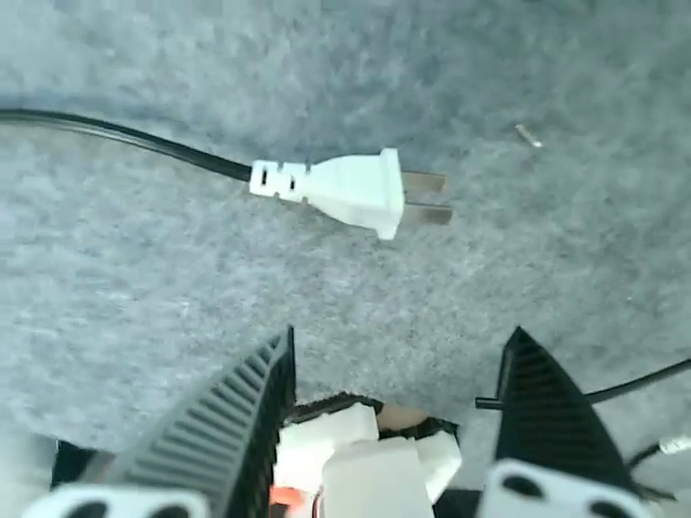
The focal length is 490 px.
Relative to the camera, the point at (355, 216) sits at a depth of 124 millimetres.
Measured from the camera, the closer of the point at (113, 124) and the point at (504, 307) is the point at (113, 124).
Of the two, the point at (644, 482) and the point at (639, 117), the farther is the point at (644, 482).
